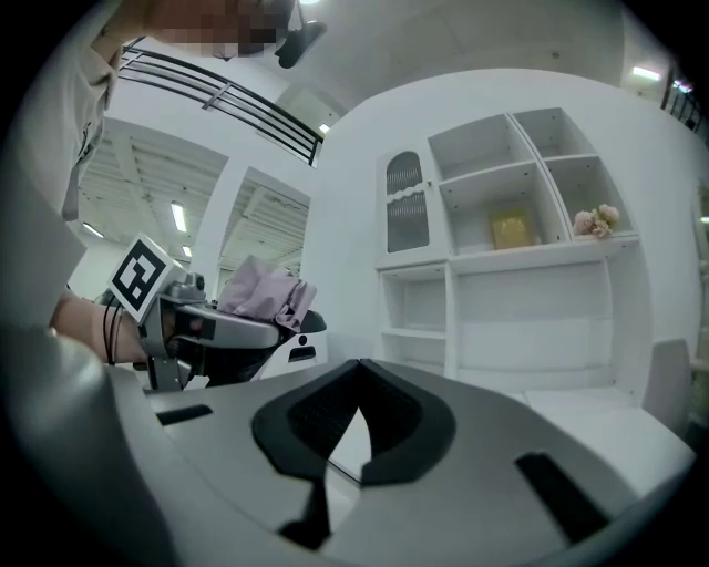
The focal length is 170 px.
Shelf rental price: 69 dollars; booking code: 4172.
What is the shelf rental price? The shelf rental price is 69 dollars.
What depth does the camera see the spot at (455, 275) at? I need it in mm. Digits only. 608
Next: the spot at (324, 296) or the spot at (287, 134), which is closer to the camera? spot at (324, 296)
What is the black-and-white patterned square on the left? It's a square visual marker, like those used for tracking.
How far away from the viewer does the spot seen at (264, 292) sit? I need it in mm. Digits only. 146
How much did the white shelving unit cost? I can't tell the shelving unit's cost from the photo.
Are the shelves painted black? No, the shelves are white.
